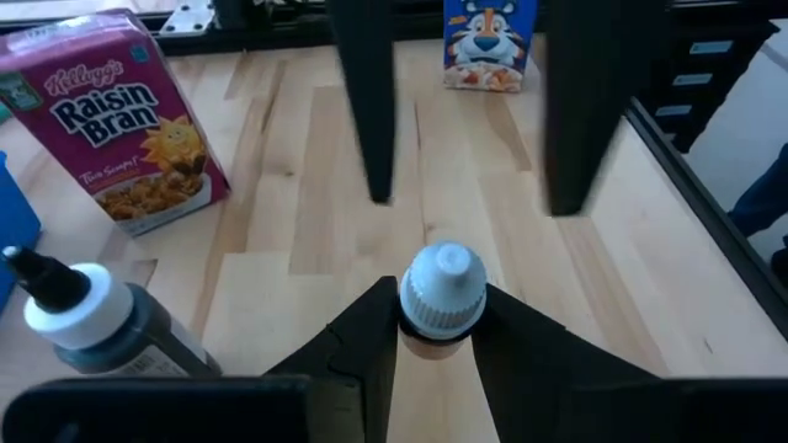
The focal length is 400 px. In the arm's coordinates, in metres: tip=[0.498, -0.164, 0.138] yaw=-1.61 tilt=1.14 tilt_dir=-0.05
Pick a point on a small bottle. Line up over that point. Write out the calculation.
Small bottle: at (445, 283)
Going straight down, the gripper lands at: (418, 434)
Error right in the image ≈ -0.001 m
Error up in the image ≈ -0.017 m, ignoring height (the point only appears above the landing spot because of the viewpoint)
Image right, in the arm's axes = (cos(yaw), sin(yaw)) = (cos(-1.61), sin(-1.61)) = (-0.039, -0.999)
Image up, in the arm's axes = (-sin(yaw), cos(yaw)) = (0.999, -0.039)
Move = error right · image right + error up · image up = -0.001 · (-0.039, -0.999) + (-0.017) · (0.999, -0.039) = (-0.017, 0.002) m
Goal = tip + move = (0.498, -0.164) + (-0.017, 0.002) = (0.481, -0.162) m
Distance to move = √((-0.017)² + 0.002²) = 0.017 m
Lined up to begin with (within 0.02 m)? 0.017 < 0.02, so yes
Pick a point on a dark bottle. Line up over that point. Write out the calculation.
Dark bottle: at (91, 326)
Going straight down, the gripper lands at: (418, 434)
Error right in the image ≈ -0.113 m
Error up in the image ≈ 0.006 m
Image right, in the arm's axes = (cos(yaw), sin(yaw)) = (cos(-1.61), sin(-1.61)) = (-0.039, -0.999)
Image up, in the arm's axes = (-sin(yaw), cos(yaw)) = (0.999, -0.039)
Move = error right · image right + error up · image up = -0.113 · (-0.039, -0.999) + 0.006 · (0.999, -0.039) = (0.010, 0.113) m
Goal = tip + move = (0.498, -0.164) + (0.010, 0.113) = (0.508, -0.051) m
Distance to move = √(0.010² + 0.113²) = 0.113 m
Lined up to begin with (within 0.02 m)? 0.113 ≥ 0.02, so no
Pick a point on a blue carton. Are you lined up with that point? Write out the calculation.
Blue carton: at (489, 44)
Going straight down, the gripper lands at: (418, 434)
Error right in the image ≈ 0.068 m
Error up in the image ≈ 0.281 m
Image right, in the arm's axes = (cos(yaw), sin(yaw)) = (cos(-1.61), sin(-1.61)) = (-0.039, -0.999)
Image up, in the arm's axes = (-sin(yaw), cos(yaw)) = (0.999, -0.039)
Move = error right · image right + error up · image up = 0.068 · (-0.039, -0.999) + 0.281 · (0.999, -0.039) = (0.278, -0.079) m
Goal = tip + move = (0.498, -0.164) + (0.278, -0.079) = (0.776, -0.243) m
Distance to move = √(0.278² + (-0.079)²) = 0.289 m
Lined up (within 0.02 m)? 0.289 ≥ 0.02, so no
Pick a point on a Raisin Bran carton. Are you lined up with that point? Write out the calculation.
Raisin Bran carton: at (123, 123)
Going straight down, the gripper lands at: (418, 434)
Error right in the image ≈ -0.165 m
Error up in the image ≈ 0.135 m
Image right, in the arm's axes = (cos(yaw), sin(yaw)) = (cos(-1.61), sin(-1.61)) = (-0.039, -0.999)
Image up, in the arm's axes = (-sin(yaw), cos(yaw)) = (0.999, -0.039)
Move = error right · image right + error up · image up = -0.165 · (-0.039, -0.999) + 0.135 · (0.999, -0.039) = (0.141, 0.160) m
Goal = tip + move = (0.498, -0.164) + (0.141, 0.160) = (0.639, -0.004) m
Distance to move = √(0.141² + 0.160²) = 0.213 m
Lined up (within 0.02 m)? 0.213 ≥ 0.02, so no
